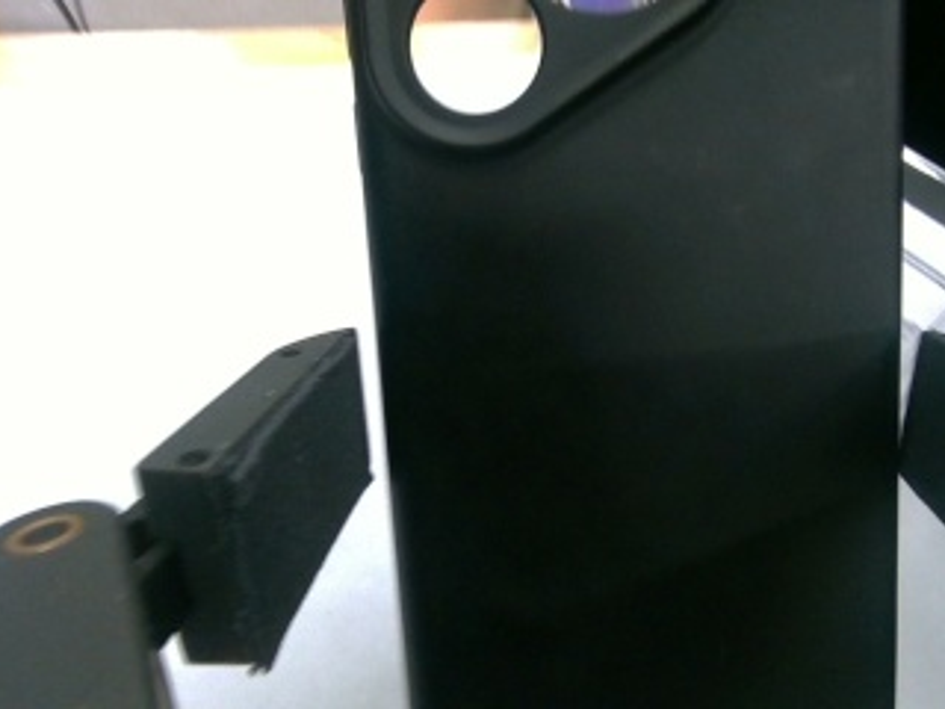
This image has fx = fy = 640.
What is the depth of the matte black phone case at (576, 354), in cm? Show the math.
Real size ≈ 7.2 cm
Endpoints: (382, 354), (896, 354)
Apparent size = 896 − 382 = 514 px
Depth = focal length × real size ÷ apparent size = 640 × 7.2 ÷ 514 = 9.0 cm
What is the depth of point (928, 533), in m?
0.24
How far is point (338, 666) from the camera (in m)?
0.16
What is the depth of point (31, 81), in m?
0.33
